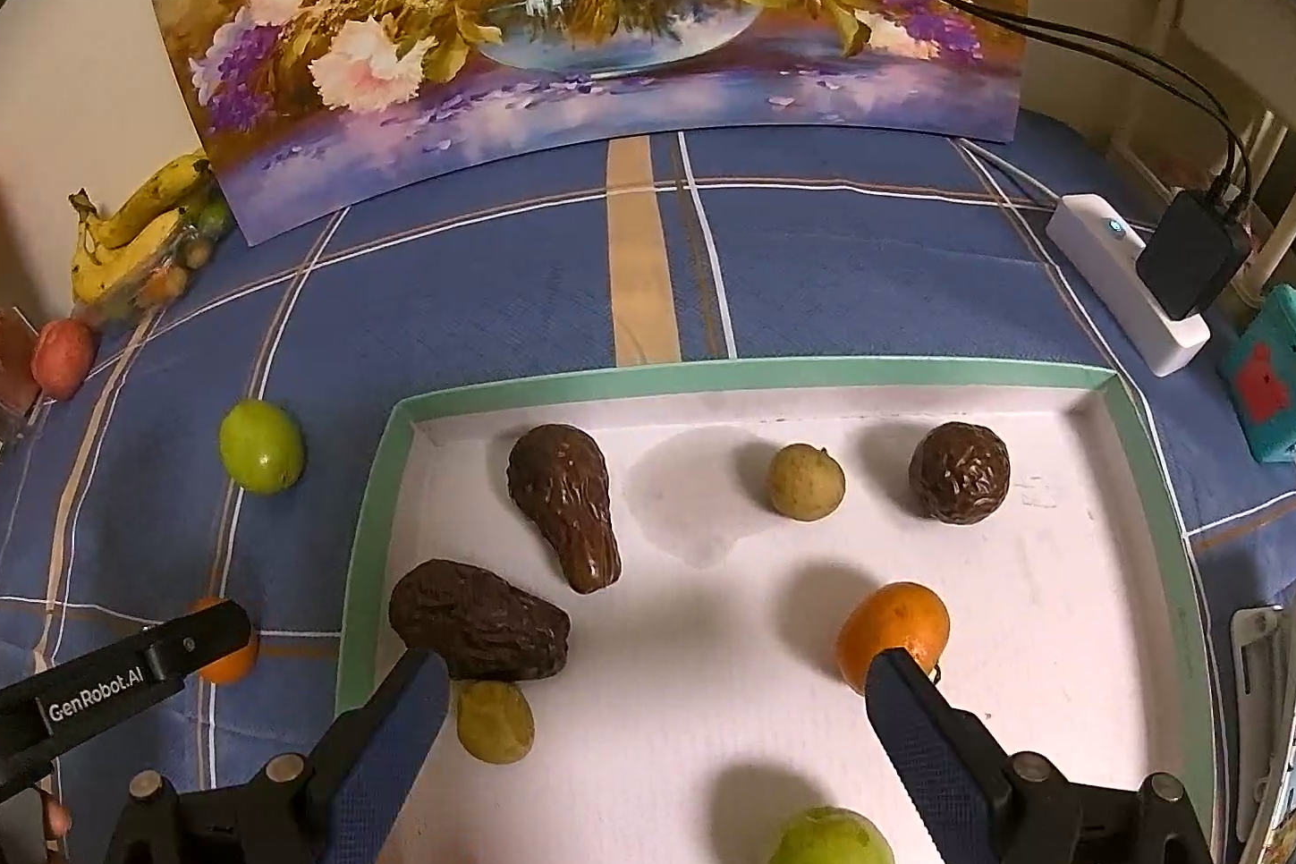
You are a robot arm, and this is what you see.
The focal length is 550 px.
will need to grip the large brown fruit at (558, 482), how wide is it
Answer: Somewhere near 0.026 m.
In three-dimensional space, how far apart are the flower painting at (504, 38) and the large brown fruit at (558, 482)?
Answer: It comes to 0.279 m.
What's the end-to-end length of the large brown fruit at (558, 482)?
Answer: 0.051 m end to end.
